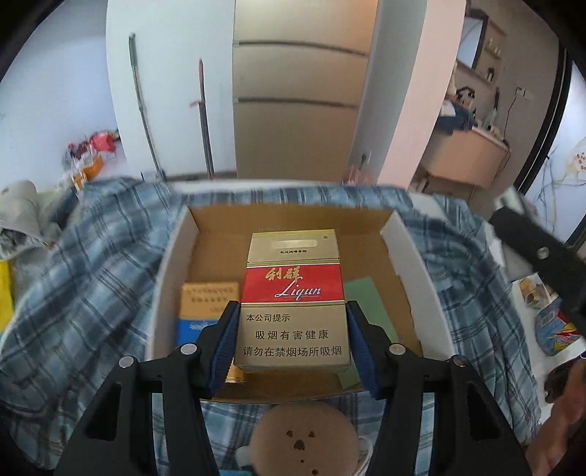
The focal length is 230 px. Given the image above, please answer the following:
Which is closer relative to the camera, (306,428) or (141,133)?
(306,428)

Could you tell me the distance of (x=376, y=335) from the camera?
0.086 meters

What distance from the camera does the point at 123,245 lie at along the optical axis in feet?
0.681

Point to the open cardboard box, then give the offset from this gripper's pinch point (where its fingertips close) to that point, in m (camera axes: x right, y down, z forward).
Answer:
[176, 256], offset (-0.108, -0.026, 0.060)

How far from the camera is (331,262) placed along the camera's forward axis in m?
0.128

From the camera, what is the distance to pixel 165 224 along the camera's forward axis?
0.255m

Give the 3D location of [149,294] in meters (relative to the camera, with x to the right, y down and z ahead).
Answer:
(-0.145, 0.048, 0.191)

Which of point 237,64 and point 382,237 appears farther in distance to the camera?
point 237,64

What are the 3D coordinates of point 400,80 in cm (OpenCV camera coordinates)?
(53.7, -83.0, 79.1)

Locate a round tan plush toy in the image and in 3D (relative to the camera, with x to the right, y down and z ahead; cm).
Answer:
(304,439), at (0.8, 13.1, 11.1)

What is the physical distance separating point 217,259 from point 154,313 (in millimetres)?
97

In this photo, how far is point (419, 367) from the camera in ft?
0.208

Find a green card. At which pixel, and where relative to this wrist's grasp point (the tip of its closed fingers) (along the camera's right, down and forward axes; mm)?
(366,304), offset (71, 20, 73)

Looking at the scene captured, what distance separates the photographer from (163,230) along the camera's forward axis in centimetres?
24.7

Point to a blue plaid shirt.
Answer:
[92, 293]

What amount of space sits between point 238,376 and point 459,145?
4.884ft

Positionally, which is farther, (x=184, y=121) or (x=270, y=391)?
(x=184, y=121)

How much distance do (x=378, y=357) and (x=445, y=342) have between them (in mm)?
133

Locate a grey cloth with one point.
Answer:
(22, 212)

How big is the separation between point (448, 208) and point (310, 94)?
0.695 m

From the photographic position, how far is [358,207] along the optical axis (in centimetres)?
24.6

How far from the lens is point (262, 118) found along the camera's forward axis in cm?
80.1
